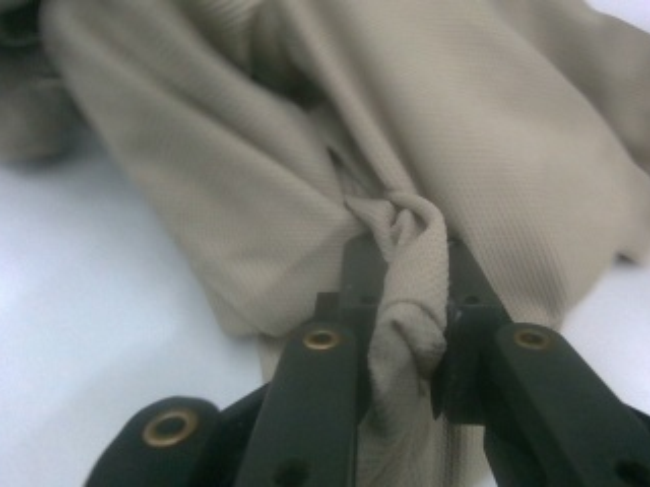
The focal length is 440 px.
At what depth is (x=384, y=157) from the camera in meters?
0.102

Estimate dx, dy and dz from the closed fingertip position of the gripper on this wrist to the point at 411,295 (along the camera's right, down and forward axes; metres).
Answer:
(-0.003, 0.002, -0.034)

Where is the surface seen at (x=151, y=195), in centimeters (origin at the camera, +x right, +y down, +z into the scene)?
(-4.5, -1.3, 12.0)

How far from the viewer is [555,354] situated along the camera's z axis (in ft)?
0.210

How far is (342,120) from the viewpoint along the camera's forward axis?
0.110 metres

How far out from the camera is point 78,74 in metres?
0.122

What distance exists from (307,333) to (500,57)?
0.320 ft

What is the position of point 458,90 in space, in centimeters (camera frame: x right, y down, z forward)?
(3.3, -3.8, 10.8)

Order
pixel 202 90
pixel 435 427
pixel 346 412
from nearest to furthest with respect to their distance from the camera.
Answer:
pixel 346 412 < pixel 435 427 < pixel 202 90

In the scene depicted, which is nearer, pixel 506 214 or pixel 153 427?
pixel 153 427

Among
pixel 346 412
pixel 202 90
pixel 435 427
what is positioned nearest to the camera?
pixel 346 412

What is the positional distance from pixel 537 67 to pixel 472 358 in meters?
0.098

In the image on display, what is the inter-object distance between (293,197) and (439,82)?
4.5 cm

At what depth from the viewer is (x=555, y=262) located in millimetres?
101

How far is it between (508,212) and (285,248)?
0.053m

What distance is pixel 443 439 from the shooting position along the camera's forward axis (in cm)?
8.6

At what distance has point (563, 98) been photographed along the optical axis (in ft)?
0.446

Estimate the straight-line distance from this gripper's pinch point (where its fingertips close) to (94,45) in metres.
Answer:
0.096

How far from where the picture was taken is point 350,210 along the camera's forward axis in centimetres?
10.5

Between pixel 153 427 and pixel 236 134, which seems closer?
pixel 153 427

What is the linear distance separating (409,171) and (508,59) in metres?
0.051

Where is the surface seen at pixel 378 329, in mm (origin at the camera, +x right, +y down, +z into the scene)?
(9, 15, 76)

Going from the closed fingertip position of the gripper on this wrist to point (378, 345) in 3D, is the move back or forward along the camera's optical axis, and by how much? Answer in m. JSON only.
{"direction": "back", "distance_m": 0.037}

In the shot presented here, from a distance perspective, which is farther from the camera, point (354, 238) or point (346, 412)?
point (354, 238)

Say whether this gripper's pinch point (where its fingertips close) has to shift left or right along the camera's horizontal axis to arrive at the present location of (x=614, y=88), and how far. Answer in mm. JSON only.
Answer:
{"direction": "right", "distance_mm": 93}

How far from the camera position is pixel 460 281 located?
0.277ft

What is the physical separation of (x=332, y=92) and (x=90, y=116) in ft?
0.227
